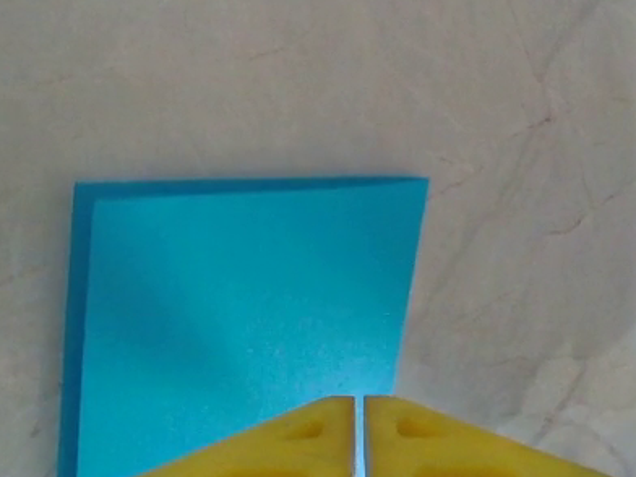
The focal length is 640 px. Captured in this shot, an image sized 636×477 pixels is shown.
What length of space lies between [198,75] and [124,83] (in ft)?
0.050

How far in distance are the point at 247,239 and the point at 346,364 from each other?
2.12 inches

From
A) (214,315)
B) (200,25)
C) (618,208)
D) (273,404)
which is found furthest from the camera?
(618,208)

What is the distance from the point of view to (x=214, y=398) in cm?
15.1

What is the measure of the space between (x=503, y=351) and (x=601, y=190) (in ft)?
0.250

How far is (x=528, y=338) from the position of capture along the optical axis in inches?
9.70

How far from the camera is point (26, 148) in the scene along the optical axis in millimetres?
111

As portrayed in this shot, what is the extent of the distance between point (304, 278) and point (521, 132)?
0.093 m

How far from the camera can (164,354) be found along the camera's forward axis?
0.139 metres

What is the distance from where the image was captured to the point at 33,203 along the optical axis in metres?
0.115

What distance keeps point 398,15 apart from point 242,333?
0.281ft

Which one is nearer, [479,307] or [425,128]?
[425,128]

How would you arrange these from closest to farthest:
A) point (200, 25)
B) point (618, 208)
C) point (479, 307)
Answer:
1. point (200, 25)
2. point (479, 307)
3. point (618, 208)

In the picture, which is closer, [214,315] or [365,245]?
[214,315]

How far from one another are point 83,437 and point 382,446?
0.262ft

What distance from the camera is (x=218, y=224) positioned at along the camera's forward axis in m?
0.137

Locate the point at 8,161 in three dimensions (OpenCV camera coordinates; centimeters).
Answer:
(-5.3, -1.3, 11.0)

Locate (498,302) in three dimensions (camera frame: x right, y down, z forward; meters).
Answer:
(0.064, 0.023, 0.224)

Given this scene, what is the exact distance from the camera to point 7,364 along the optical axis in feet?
0.400

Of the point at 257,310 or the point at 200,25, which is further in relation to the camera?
the point at 257,310

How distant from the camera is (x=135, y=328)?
0.132 m

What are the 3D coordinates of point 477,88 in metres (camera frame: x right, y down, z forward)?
(0.047, -0.044, 0.181)

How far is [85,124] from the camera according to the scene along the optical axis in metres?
0.116
